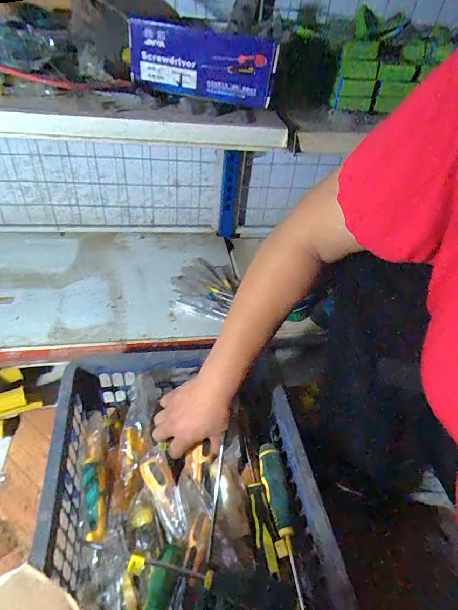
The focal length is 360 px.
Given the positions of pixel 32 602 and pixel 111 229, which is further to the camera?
pixel 111 229

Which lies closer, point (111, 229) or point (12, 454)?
point (12, 454)

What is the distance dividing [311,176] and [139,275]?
0.546 meters

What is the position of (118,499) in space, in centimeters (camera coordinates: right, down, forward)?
(-14.7, 25.8, 48.0)

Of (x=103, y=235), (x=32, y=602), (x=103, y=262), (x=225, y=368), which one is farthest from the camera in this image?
(x=103, y=235)

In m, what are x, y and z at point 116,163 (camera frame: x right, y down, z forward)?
(-0.265, -0.335, 0.856)

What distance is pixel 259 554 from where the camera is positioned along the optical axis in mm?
420

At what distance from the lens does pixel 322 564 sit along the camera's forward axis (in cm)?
38.8

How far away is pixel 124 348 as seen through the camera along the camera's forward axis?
665 millimetres

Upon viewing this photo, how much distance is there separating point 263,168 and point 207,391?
679mm

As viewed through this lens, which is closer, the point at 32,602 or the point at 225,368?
the point at 32,602

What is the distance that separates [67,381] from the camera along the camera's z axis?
515 mm

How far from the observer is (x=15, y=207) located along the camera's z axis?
865 millimetres

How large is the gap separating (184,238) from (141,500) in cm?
65.1

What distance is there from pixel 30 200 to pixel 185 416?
27.34 inches

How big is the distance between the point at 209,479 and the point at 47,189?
750 millimetres

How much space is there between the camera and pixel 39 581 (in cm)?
25.3

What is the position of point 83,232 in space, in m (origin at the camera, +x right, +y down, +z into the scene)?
(-0.370, -0.186, 0.924)

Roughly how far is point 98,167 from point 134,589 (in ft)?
2.658

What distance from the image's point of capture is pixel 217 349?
441 mm

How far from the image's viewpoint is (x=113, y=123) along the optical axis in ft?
1.456

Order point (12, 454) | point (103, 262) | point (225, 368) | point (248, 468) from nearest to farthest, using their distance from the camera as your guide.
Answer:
point (225, 368), point (248, 468), point (12, 454), point (103, 262)

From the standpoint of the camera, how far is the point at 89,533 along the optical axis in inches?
17.86
